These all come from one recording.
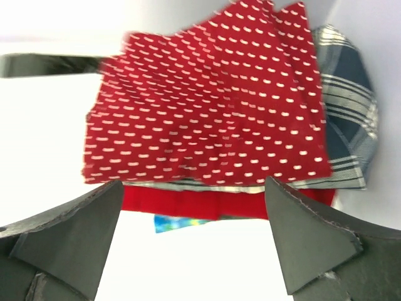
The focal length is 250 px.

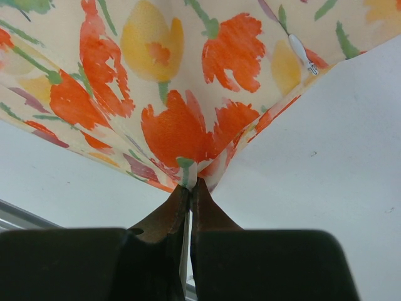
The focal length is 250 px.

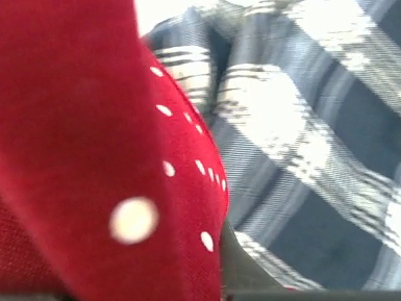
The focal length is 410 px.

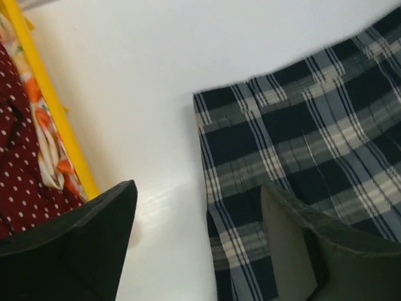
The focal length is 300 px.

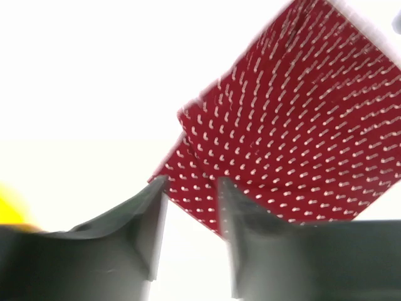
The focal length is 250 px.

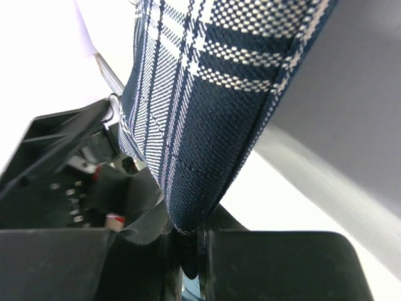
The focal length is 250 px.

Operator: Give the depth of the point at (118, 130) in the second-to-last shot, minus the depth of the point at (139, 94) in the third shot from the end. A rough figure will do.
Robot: -8 cm
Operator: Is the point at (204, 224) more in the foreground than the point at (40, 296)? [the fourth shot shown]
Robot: No
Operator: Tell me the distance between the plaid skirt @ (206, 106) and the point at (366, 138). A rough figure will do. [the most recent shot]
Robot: 8 cm
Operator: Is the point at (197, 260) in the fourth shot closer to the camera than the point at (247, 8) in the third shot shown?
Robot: No
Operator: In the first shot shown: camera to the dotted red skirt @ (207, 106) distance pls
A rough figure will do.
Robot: 25 cm
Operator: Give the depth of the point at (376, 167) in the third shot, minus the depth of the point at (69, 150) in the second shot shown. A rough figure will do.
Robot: 7 cm
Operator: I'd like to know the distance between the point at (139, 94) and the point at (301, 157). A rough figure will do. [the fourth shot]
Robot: 23 cm
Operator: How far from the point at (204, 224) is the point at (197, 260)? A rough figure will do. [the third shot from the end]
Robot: 4 cm
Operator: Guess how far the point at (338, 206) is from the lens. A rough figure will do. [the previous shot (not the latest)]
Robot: 27 cm
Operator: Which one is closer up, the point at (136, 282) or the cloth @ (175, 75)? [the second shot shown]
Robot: The point at (136, 282)
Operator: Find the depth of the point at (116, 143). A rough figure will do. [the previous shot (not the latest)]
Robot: 31 cm
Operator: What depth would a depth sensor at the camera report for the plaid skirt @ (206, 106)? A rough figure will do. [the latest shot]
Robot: 7 cm
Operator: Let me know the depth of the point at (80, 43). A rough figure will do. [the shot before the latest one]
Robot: 32 cm
